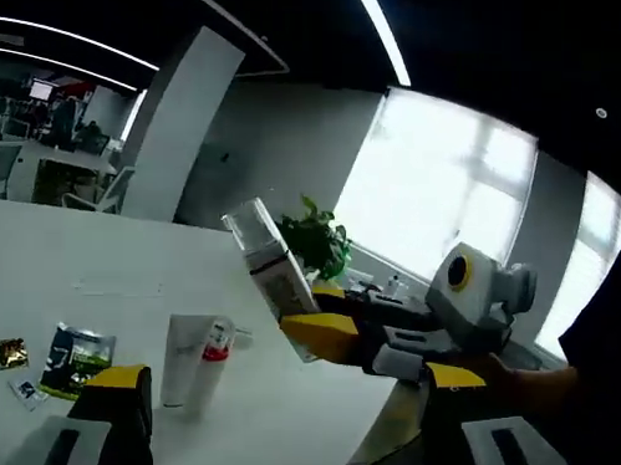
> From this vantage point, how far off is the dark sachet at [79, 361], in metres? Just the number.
0.25
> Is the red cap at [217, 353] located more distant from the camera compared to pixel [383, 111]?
No.
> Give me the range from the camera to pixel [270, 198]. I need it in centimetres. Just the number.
306
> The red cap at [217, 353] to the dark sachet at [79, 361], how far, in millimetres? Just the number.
241
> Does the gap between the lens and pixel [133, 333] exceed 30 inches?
No.
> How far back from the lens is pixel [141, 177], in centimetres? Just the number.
243
